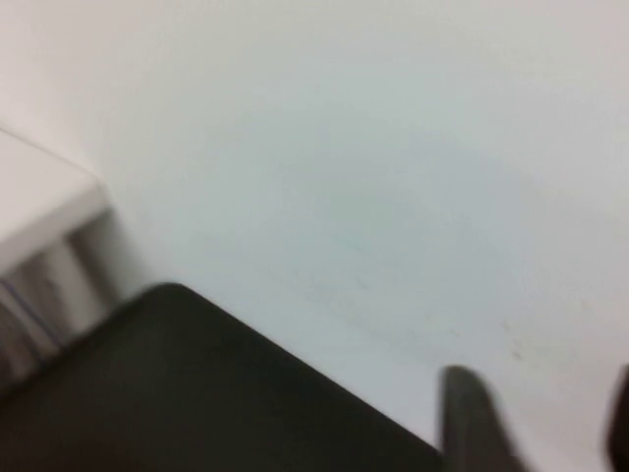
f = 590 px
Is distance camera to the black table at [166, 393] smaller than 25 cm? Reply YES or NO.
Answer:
NO.
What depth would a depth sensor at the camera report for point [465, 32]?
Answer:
~20.6 cm.
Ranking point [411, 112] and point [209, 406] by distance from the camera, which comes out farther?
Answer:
Point [209, 406].
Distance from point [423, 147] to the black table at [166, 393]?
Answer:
~33.6 cm.
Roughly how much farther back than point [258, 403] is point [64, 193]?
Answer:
~9.0 cm.
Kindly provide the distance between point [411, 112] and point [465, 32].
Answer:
~4.4 cm.
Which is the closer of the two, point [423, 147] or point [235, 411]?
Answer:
Point [423, 147].
